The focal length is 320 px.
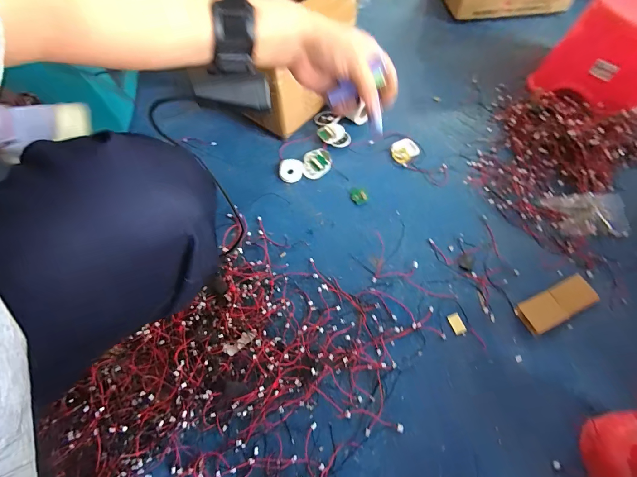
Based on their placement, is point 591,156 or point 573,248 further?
point 591,156

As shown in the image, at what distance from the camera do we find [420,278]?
58.6 cm

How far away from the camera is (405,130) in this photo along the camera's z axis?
77.1 cm

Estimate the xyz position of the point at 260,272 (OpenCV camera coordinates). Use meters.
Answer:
(-0.107, 0.064, 0.592)

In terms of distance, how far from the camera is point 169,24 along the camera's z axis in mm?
255

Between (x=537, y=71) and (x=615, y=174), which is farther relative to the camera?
(x=537, y=71)

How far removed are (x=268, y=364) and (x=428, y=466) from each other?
0.275 metres

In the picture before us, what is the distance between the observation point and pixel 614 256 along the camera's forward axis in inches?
24.35

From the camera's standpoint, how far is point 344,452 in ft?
1.531

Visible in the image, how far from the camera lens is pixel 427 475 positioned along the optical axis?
1.485ft

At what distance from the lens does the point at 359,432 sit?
476mm

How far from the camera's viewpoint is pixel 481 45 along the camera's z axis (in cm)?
91.6

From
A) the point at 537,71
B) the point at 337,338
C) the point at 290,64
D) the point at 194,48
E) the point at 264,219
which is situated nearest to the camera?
the point at 194,48

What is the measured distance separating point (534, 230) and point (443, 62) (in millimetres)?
535

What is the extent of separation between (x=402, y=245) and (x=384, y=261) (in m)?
0.052

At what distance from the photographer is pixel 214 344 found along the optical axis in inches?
20.75

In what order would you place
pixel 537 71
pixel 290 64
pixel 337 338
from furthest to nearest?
pixel 537 71 > pixel 337 338 > pixel 290 64

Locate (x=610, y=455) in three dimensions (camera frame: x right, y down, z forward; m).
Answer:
(0.389, 0.289, 0.424)

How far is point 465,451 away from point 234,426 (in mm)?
345

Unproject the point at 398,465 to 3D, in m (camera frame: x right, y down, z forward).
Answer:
(0.115, 0.328, 0.459)

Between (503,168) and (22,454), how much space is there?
0.822 meters

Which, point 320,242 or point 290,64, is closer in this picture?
point 290,64

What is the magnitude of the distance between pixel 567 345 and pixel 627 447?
14.7 cm
